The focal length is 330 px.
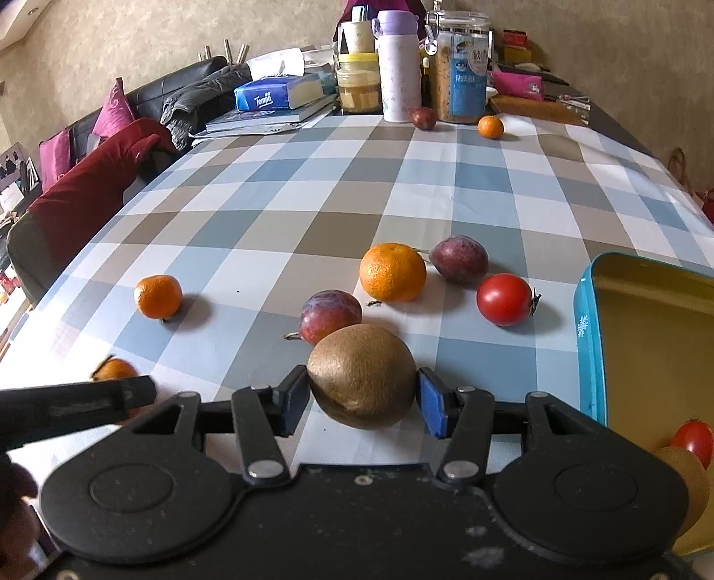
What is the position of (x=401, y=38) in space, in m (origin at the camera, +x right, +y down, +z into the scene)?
(0.053, -0.380, 0.388)

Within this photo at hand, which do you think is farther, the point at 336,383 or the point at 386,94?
the point at 386,94

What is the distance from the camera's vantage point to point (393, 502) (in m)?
0.048

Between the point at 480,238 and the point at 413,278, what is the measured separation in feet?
0.330

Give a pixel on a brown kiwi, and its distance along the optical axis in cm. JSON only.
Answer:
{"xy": [362, 374], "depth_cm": 12.2}

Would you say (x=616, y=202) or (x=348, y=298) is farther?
(x=616, y=202)

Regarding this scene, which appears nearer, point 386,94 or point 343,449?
point 343,449

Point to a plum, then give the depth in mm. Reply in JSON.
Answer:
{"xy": [423, 118], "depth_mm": 442}

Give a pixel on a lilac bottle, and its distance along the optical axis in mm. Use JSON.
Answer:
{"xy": [399, 67], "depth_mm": 425}

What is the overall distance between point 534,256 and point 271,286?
0.704 ft

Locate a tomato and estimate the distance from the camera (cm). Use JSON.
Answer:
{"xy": [504, 299], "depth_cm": 19.0}

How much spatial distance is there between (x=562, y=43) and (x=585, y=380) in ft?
5.453

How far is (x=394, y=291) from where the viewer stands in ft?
0.682

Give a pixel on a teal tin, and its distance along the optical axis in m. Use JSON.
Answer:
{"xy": [589, 338], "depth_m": 0.161}

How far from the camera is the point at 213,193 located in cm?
38.4

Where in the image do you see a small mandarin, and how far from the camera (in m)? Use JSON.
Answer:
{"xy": [491, 126], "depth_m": 0.412}

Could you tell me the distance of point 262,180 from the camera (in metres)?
0.391

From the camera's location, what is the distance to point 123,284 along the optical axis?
279 mm

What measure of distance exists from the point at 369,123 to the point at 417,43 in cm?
16.0

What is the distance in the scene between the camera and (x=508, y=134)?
439mm

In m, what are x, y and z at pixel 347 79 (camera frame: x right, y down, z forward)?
(-0.033, -0.379, 0.504)

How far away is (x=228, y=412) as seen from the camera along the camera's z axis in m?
0.086

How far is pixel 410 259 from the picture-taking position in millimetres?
209
